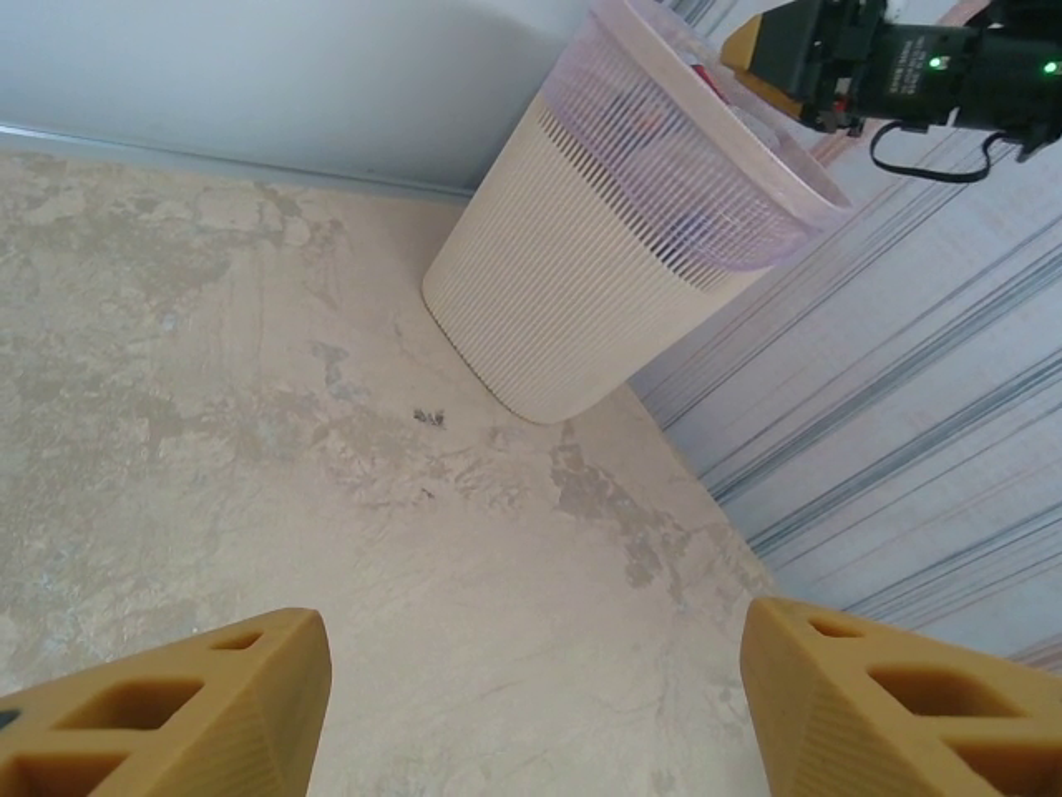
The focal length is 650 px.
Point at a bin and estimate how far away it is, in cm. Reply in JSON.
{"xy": [647, 190], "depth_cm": 42.9}
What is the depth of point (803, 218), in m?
0.438
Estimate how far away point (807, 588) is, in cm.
74.8
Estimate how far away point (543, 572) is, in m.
0.491
